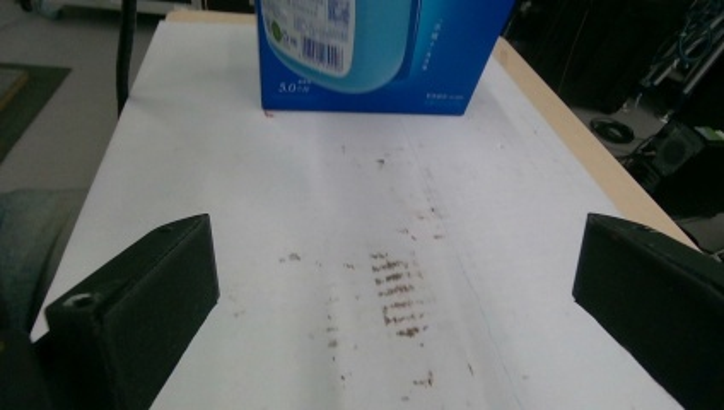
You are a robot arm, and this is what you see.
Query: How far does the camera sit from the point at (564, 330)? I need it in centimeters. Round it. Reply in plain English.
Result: Seen from the camera, the point at (564, 330) lies at a depth of 28 centimeters.
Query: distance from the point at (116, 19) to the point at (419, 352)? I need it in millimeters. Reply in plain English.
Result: Between the point at (116, 19) and the point at (419, 352), the distance is 2392 millimeters.
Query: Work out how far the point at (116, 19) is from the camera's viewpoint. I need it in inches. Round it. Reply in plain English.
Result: The z-distance from the camera to the point at (116, 19) is 76 inches.
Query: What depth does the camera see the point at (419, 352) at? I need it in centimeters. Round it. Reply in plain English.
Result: In this image, the depth of the point at (419, 352) is roughly 26 centimeters.
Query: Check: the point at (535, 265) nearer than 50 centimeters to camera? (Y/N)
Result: Y
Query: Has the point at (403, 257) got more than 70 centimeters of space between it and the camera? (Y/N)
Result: N
